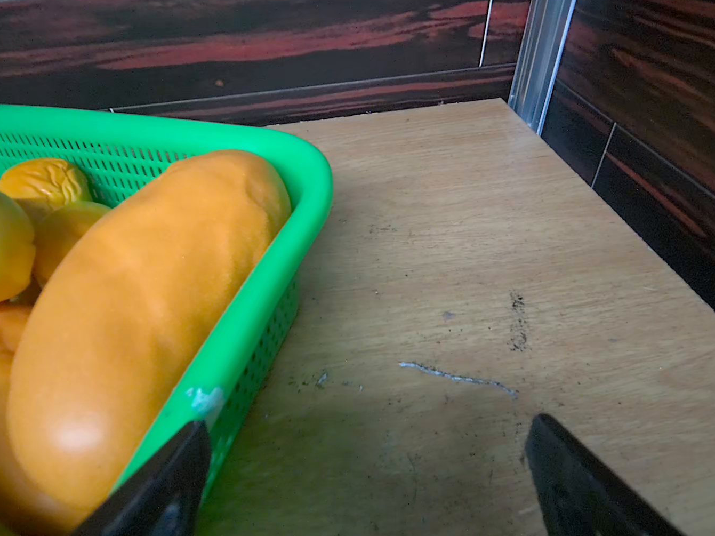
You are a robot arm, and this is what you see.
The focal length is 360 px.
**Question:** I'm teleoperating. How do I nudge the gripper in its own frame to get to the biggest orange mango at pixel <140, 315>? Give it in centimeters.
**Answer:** Left 7.9 centimeters, then up 0.6 centimeters, then forward 3.9 centimeters

